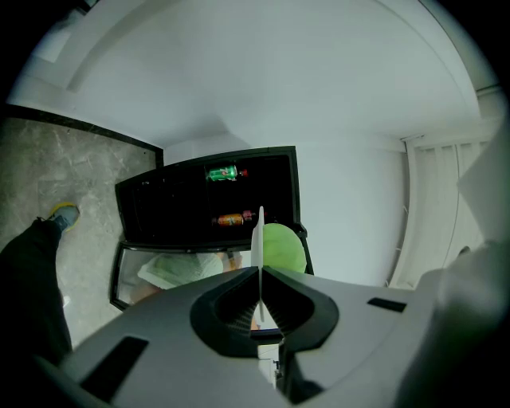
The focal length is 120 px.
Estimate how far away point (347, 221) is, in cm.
92.8
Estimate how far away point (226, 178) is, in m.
0.527
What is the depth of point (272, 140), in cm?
81.6
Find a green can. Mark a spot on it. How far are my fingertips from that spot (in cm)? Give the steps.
Where the fingertips would meet: at (264, 260), depth ≈ 11.0 cm
Green can: at (229, 172), depth ≈ 51.7 cm
Forward = object depth − fingertip depth = 51.7 − 11.0 = 40.7 cm
Right of the fingertips ≈ -12.7 cm
Down from the fingertips ≈ -19.7 cm
Distance = √(forward² + right² + down²) = √(40.7² + (-12.7)² + (-19.7)²) = 47.0 cm
